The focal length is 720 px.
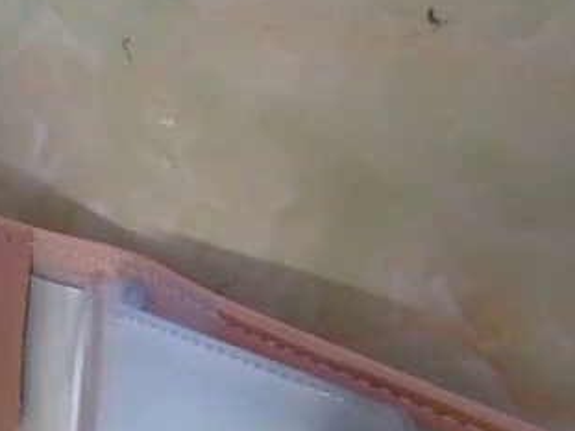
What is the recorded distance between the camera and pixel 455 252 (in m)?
0.093

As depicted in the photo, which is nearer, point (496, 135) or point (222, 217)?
point (496, 135)

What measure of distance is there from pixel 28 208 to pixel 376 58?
0.078 meters

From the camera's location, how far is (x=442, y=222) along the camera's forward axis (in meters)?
0.094

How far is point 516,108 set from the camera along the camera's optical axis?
8.7 cm

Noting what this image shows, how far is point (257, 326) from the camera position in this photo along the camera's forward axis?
10.7 centimetres

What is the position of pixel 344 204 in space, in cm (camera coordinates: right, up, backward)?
(0.8, 0.1, -10.1)

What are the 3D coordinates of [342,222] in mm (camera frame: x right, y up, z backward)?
(8, -1, -102)

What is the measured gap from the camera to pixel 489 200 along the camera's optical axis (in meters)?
0.090

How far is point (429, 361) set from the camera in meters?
0.097

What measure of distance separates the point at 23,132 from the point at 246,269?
0.183 feet

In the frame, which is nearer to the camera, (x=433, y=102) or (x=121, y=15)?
(x=433, y=102)

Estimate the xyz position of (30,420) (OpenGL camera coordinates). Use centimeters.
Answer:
(-4.8, -3.9, -13.3)

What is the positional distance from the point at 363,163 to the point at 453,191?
1.3 cm

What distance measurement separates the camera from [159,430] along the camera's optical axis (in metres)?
0.116

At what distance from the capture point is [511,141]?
0.288ft

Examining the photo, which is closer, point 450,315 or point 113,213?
point 450,315

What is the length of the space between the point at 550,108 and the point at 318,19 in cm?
3.4

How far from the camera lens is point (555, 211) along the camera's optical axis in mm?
86

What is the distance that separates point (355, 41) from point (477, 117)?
2.0 centimetres

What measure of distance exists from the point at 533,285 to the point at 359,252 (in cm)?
2.4
